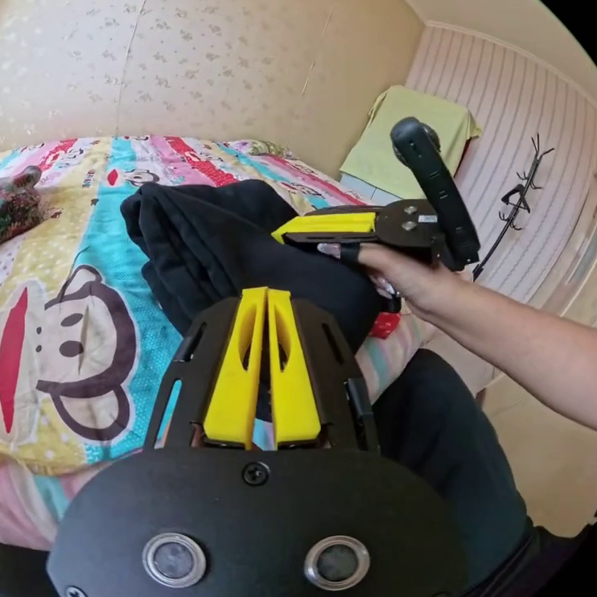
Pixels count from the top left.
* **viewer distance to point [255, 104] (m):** 1.3
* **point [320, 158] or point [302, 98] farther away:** point [320, 158]
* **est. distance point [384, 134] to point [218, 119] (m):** 1.6
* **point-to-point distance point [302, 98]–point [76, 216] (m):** 2.0
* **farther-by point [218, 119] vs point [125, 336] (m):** 1.1
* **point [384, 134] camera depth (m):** 1.9
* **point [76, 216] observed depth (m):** 0.3
